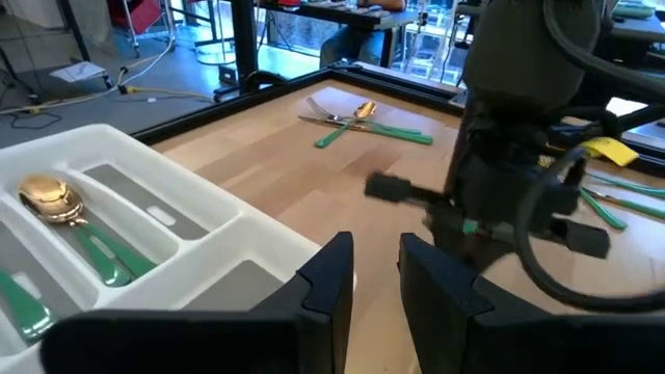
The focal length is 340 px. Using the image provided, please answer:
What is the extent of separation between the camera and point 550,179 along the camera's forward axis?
0.189m

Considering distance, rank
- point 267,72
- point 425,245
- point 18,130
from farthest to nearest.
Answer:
point 18,130 → point 267,72 → point 425,245

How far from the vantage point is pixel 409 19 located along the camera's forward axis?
2.249 m

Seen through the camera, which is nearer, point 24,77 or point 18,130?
point 18,130

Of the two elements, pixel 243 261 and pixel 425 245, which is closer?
pixel 425 245

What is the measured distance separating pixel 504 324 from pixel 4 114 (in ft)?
12.019

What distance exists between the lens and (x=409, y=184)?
26.1 centimetres

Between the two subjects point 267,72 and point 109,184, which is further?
point 267,72

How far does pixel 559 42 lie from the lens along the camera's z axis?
0.166 meters

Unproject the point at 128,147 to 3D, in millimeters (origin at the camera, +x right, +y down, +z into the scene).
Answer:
(-239, -50, 385)

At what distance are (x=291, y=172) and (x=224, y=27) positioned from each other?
455.6 cm

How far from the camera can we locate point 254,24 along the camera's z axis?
2.173 metres

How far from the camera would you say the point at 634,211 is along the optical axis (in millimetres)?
427

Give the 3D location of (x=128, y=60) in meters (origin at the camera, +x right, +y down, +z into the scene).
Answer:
(-2.275, -1.419, 3.653)

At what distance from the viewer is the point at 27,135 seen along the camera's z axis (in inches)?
92.66

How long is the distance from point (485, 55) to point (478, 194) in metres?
0.085

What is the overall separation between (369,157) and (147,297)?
13.37 inches

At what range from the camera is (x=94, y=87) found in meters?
3.081

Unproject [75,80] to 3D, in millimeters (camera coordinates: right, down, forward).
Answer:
(-2283, -961, 2915)

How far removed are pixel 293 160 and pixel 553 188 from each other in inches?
13.34

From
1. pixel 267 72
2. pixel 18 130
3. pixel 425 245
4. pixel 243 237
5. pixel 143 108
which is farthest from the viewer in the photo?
pixel 143 108

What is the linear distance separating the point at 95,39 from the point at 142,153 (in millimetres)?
4214

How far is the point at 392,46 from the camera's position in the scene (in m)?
2.415
